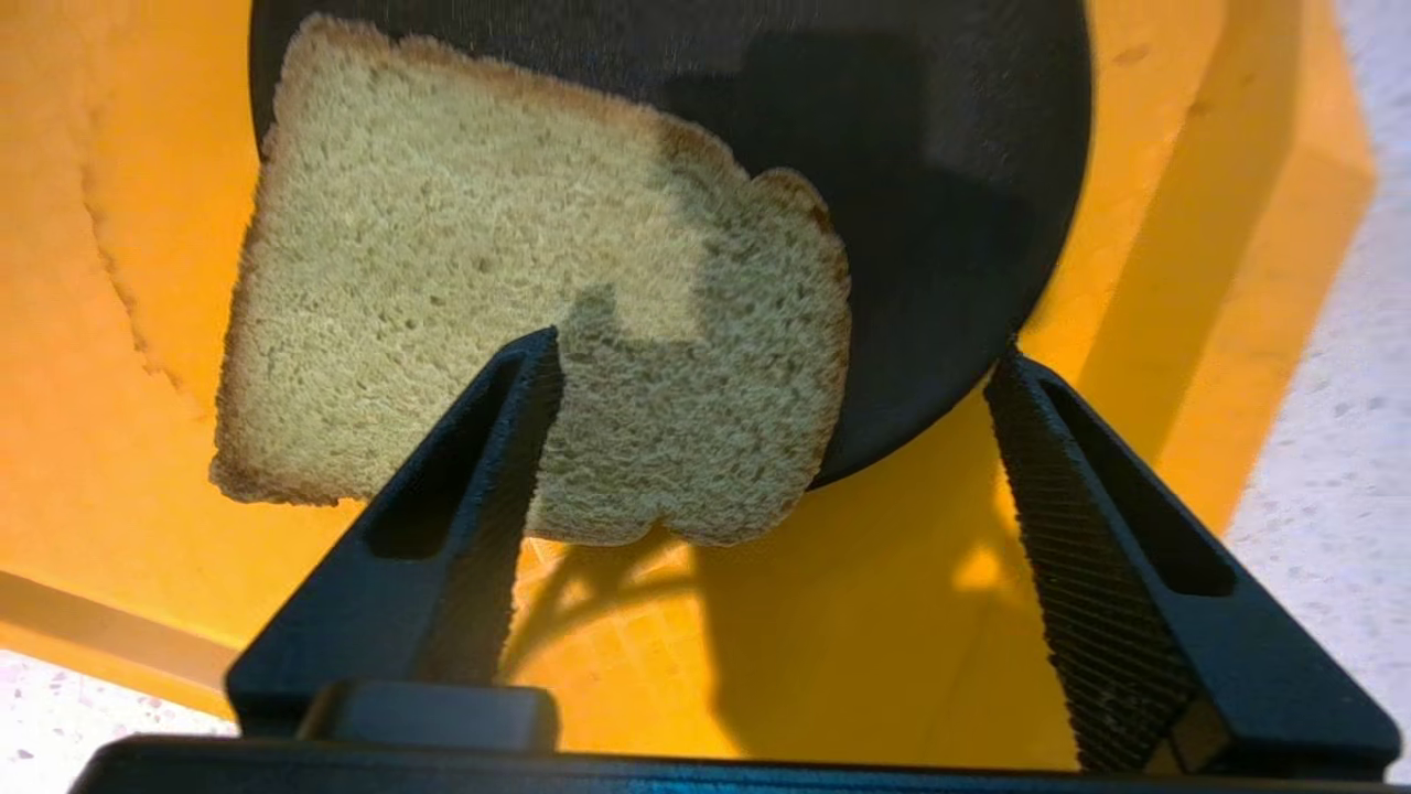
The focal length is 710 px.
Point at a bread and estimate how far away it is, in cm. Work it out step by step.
Location: (492, 205)
Opposite edges: (243, 250), (845, 367)
Span in pixels = √((845 − 243)² + (367 − 250)²) = 613 px
Real span ≈ 13.4 cm
Depth = focal length × real span / span in pixels = 710 × 13.4 / 613 = 15.5 cm
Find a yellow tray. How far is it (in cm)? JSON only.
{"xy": [835, 643], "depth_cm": 20.6}
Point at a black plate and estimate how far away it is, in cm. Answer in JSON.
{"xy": [918, 97], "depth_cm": 18.0}
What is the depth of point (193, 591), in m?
0.191
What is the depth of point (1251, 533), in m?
0.215
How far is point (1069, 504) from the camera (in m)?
0.096
